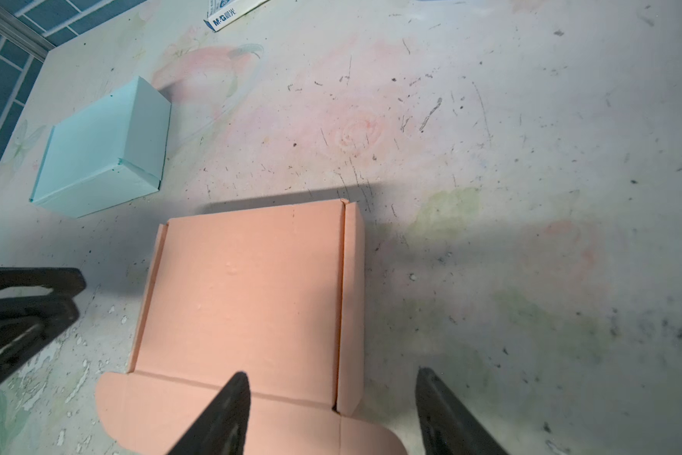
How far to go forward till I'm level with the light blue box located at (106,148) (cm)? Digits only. 21.3
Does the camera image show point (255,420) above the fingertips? no
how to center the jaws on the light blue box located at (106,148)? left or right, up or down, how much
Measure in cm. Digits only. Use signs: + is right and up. [-22.3, +4.2]
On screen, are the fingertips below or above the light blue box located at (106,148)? below
